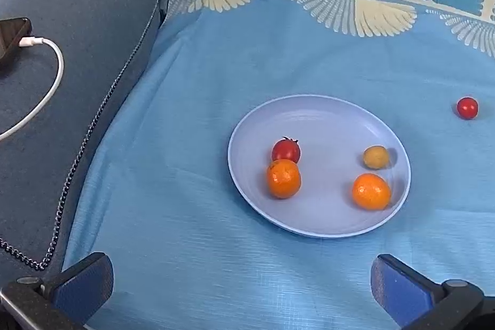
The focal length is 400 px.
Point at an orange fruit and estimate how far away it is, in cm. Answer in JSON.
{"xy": [369, 191], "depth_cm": 37.8}
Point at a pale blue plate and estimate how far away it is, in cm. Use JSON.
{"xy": [334, 131], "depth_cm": 45.8}
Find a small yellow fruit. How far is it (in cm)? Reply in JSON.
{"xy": [376, 157], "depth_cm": 41.6}
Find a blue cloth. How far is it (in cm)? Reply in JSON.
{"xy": [212, 285], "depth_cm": 33.5}
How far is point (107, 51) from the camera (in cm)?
44.2
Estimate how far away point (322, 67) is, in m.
0.546
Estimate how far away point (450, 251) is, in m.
0.360
